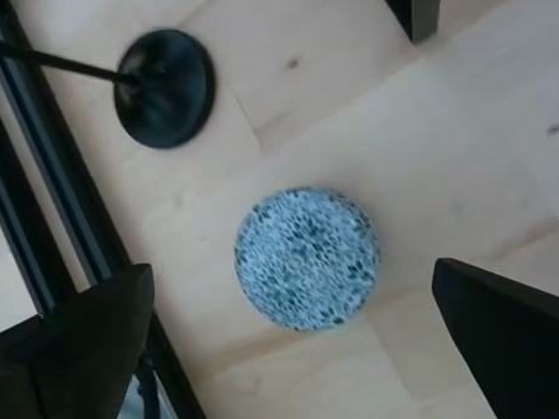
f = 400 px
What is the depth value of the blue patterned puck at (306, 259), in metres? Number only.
0.181

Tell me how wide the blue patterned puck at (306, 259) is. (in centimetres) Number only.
6.7

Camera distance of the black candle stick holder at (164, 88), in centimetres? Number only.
23.7

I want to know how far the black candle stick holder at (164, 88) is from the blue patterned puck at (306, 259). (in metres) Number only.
0.134

